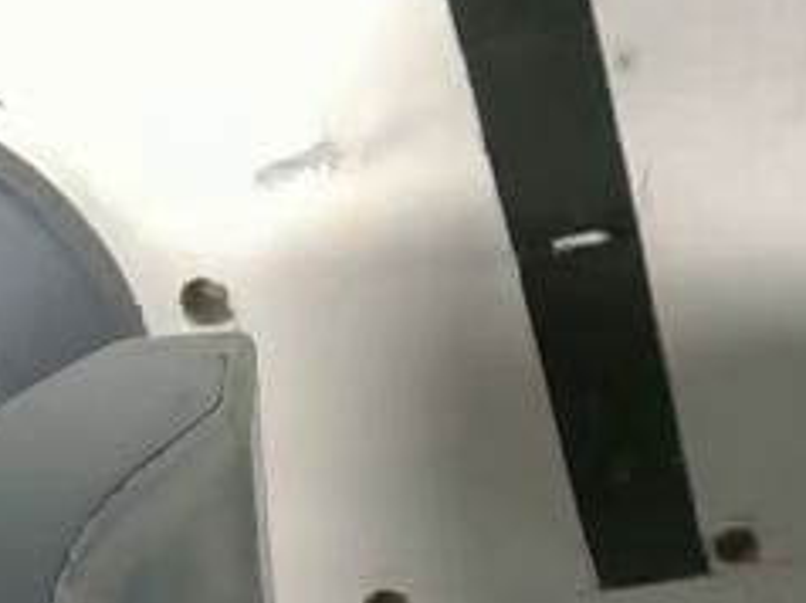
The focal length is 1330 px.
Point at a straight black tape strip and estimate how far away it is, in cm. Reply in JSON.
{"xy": [540, 133], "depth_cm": 20.3}
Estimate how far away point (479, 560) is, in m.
0.246
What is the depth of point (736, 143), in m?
0.199
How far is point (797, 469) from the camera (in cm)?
22.5
